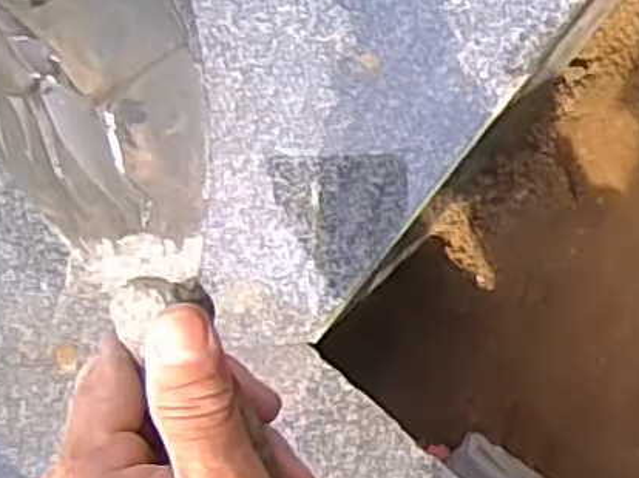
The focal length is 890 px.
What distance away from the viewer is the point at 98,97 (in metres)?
0.240

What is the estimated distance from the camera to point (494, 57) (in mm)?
402

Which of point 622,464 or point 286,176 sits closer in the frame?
point 286,176

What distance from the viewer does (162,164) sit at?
23.8cm

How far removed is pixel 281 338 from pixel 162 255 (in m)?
0.173

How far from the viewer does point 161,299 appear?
24.9 centimetres

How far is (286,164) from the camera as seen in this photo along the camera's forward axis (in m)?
0.421

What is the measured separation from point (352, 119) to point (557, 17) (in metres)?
0.104

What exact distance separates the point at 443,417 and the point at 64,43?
31.2 centimetres

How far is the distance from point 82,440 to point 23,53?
10.5 cm

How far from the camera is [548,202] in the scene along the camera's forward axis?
47.3 cm

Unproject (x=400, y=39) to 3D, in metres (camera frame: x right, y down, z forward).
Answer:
(0.038, -0.093, 0.412)

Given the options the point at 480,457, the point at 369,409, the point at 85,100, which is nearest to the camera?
the point at 85,100

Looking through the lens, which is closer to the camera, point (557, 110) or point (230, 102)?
point (230, 102)

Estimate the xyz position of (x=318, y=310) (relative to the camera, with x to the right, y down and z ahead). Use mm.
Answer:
(0, 33, 412)

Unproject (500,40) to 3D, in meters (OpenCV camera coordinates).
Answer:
(0.083, -0.090, 0.402)

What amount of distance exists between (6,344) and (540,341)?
0.281 metres

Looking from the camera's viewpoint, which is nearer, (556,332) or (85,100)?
(85,100)

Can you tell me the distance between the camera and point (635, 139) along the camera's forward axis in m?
0.482

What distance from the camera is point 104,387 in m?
0.251

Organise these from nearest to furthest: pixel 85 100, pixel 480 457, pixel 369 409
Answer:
pixel 85 100, pixel 369 409, pixel 480 457

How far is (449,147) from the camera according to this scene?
40.5 cm
